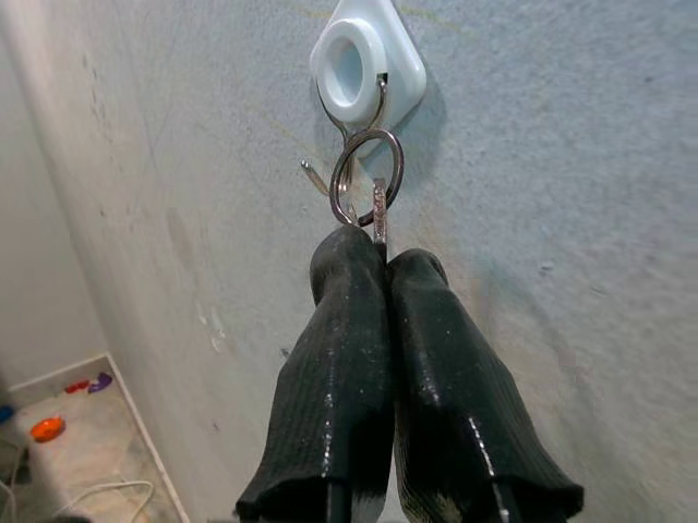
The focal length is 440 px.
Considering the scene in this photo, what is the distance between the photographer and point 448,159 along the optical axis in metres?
0.13

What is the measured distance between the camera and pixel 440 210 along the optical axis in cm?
13.6

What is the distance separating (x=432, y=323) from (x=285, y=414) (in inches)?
1.04

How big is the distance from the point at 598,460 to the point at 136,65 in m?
0.38

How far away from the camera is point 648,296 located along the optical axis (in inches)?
3.71

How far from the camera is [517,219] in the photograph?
0.377ft

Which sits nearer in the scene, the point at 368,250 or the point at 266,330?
the point at 368,250

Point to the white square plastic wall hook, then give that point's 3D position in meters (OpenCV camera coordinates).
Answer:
(364, 67), at (0.004, -0.057, 0.134)

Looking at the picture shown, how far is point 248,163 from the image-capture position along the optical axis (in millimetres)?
233

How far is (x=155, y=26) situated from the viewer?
0.925 feet

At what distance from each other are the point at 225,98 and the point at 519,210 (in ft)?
0.58

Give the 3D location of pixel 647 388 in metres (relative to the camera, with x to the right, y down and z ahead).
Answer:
(0.068, 0.030, 0.100)

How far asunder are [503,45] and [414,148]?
4.0 cm

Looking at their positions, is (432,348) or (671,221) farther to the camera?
(671,221)

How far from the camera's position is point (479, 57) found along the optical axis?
0.11 metres

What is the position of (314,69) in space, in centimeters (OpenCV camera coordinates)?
(-1.2, -6.6, 15.4)

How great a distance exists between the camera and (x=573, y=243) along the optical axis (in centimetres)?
10.5

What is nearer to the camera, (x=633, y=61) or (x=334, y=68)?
(x=633, y=61)
